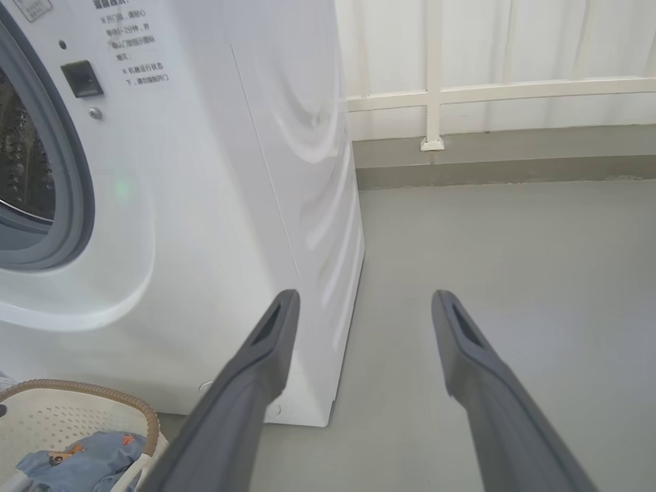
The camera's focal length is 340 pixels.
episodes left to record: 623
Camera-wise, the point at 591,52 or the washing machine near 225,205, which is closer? washing machine near 225,205
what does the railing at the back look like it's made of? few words White-painted metal, it seems
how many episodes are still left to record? There are 623 episodes left to record.
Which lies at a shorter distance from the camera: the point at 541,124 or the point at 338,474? point at 338,474
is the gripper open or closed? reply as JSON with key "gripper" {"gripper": "open"}
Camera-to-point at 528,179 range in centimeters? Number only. 91.5
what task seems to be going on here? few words Doing laundry, most likely
